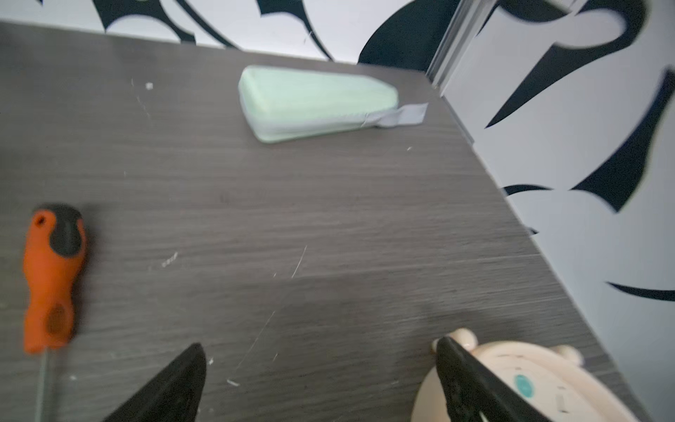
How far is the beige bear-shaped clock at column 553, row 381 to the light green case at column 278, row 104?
I'd say 10.5 in.

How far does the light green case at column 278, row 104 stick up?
It's 1.8 in tall.

